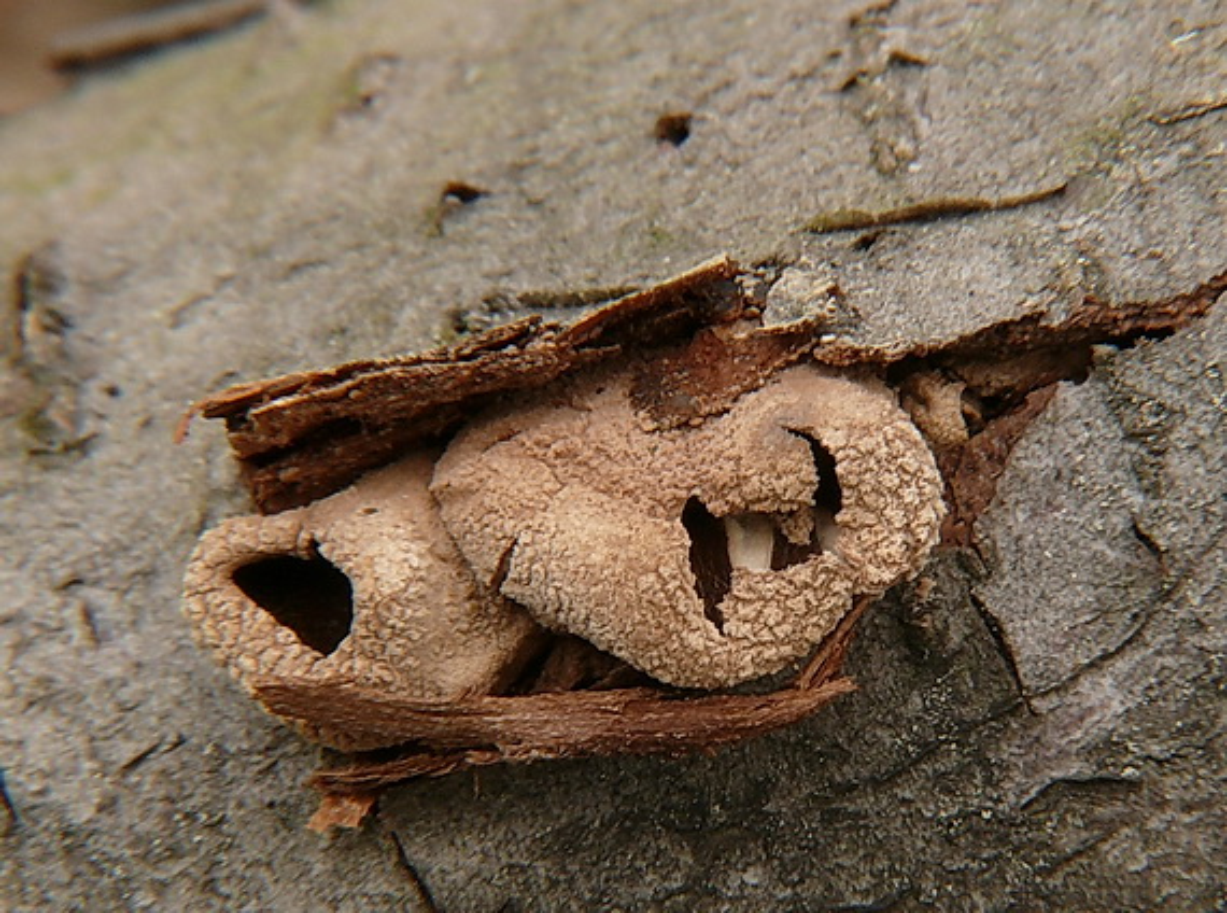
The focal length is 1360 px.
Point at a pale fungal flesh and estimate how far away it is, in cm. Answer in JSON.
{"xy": [580, 541], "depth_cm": 3.5}
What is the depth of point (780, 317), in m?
0.037
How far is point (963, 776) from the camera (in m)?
0.036
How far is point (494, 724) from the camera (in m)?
0.036
